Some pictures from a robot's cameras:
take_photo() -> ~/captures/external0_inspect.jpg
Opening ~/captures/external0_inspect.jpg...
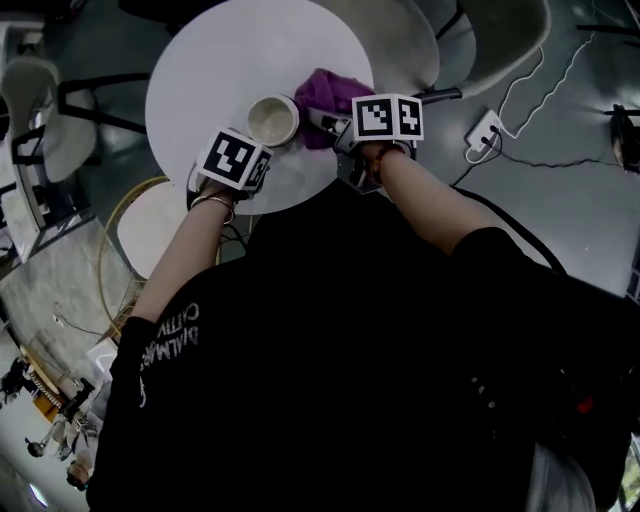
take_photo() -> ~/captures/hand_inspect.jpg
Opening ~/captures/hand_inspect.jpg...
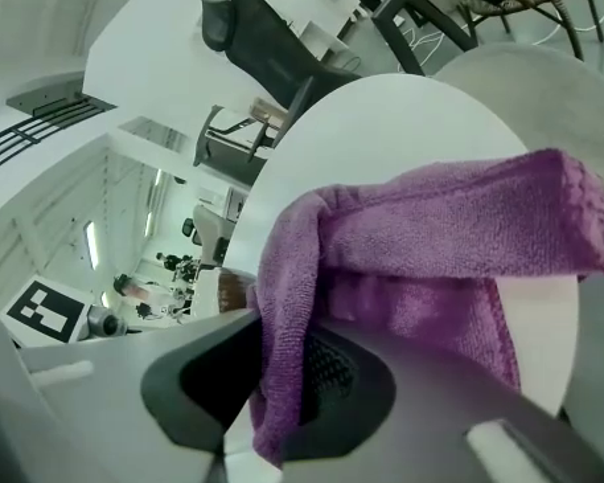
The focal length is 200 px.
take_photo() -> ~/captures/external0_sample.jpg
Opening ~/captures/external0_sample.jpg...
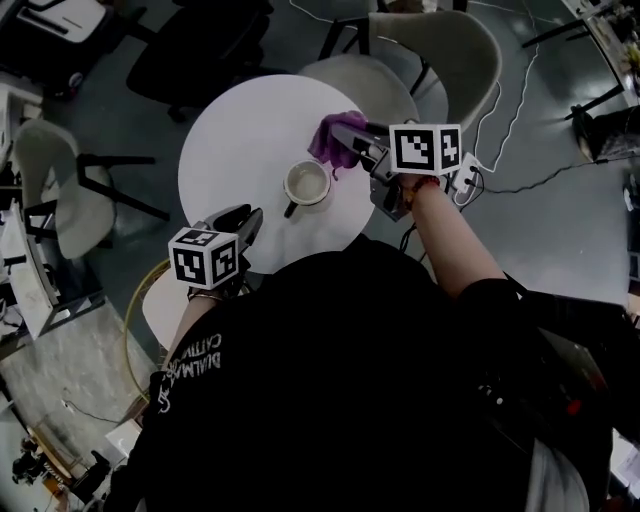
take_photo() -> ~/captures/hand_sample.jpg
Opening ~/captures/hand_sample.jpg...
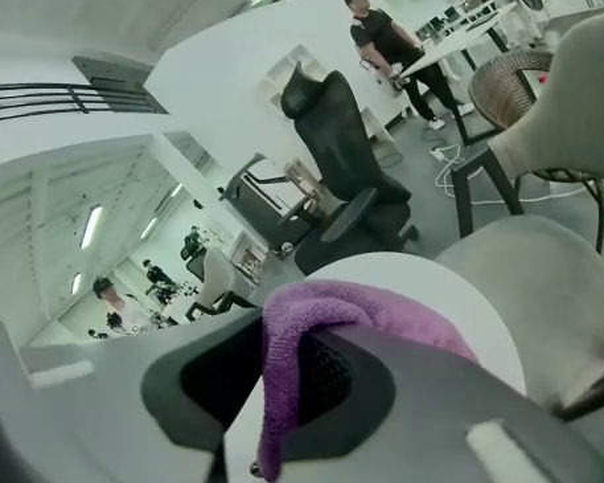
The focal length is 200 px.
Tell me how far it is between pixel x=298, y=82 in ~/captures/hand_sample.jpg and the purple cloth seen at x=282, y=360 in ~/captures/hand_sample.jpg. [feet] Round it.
3 feet

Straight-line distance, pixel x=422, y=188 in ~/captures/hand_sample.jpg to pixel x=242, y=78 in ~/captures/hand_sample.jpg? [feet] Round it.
9 feet

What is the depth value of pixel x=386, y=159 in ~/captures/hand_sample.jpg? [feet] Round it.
7 feet

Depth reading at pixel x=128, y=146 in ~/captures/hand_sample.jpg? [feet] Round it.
6 feet

